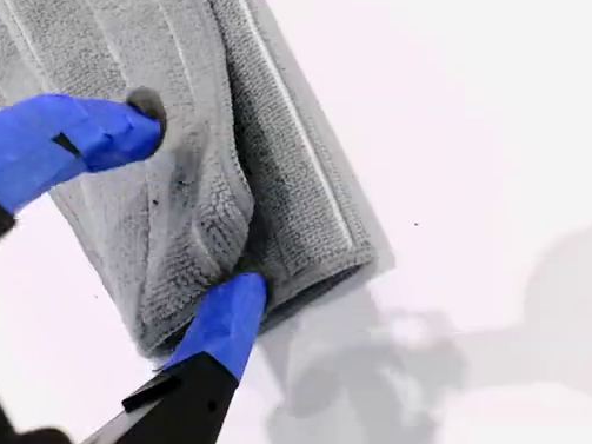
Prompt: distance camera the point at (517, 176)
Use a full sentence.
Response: The point at (517, 176) appears at a camera distance of 15.4 centimeters.

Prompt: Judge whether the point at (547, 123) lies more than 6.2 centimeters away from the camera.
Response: Yes

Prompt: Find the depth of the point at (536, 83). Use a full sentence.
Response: From where the picture was taken, the point at (536, 83) is about 14.7 centimeters away.

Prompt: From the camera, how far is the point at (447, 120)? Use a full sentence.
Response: The point at (447, 120) sits 16.0 centimeters from the camera.

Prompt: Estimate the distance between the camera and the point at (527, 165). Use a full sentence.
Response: By my estimate, the point at (527, 165) is 15.2 centimeters from the camera.

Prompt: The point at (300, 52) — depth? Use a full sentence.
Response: Seen from the camera, the point at (300, 52) lies at a depth of 17.8 centimeters.

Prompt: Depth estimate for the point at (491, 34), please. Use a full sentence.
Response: The depth of the point at (491, 34) is 14.9 centimeters.

